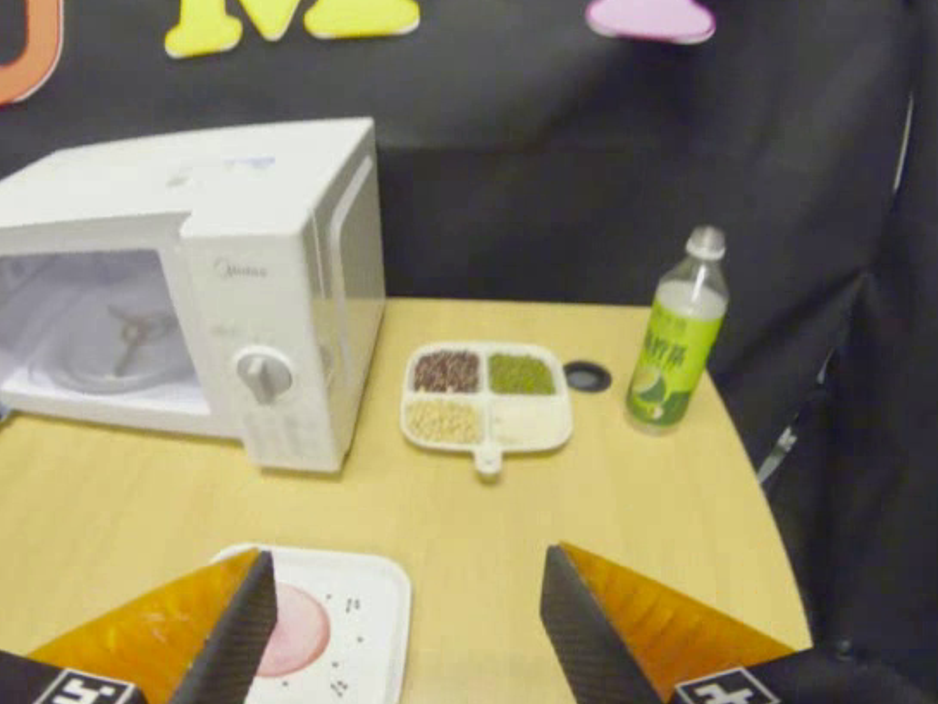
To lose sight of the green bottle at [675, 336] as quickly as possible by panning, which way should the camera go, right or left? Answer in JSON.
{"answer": "left"}

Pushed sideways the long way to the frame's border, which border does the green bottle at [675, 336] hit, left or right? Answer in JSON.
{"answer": "left"}

